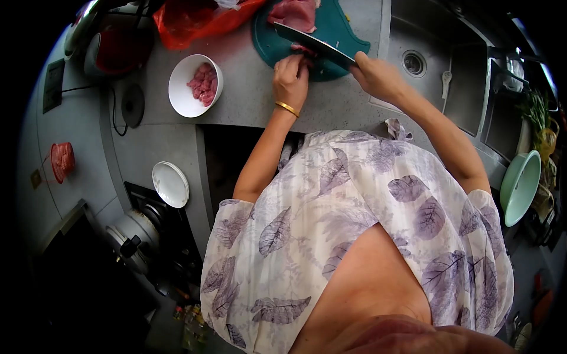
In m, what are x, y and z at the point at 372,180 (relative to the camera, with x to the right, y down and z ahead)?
(0.082, -0.010, 0.182)

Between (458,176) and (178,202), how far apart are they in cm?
77.6

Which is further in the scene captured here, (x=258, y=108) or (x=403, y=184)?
(x=258, y=108)

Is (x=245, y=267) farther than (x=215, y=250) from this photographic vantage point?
No

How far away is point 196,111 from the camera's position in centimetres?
37.4

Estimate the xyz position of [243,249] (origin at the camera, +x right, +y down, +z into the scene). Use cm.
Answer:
(-5.4, 6.2, 17.7)

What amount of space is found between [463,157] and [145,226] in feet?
3.116

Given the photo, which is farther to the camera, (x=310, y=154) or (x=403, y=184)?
(x=310, y=154)

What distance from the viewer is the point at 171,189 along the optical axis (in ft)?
1.802

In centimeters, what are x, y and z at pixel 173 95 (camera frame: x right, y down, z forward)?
(-30.2, -23.2, 33.3)

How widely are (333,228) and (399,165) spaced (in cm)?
11.8

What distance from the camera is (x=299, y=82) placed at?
0.308m

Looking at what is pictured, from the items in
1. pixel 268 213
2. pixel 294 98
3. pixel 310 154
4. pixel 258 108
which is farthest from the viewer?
pixel 258 108

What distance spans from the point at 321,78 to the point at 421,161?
285mm

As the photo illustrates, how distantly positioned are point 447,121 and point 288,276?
1.063 feet

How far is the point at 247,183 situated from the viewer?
349 mm

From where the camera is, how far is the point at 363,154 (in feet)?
0.709

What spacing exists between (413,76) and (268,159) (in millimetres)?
600

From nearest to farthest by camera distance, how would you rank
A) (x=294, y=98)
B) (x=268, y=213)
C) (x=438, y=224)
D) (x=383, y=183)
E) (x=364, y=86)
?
1. (x=438, y=224)
2. (x=383, y=183)
3. (x=268, y=213)
4. (x=364, y=86)
5. (x=294, y=98)

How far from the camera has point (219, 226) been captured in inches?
9.21

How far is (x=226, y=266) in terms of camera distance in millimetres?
185

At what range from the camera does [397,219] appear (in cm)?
15.4

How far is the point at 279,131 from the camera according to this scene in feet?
1.118
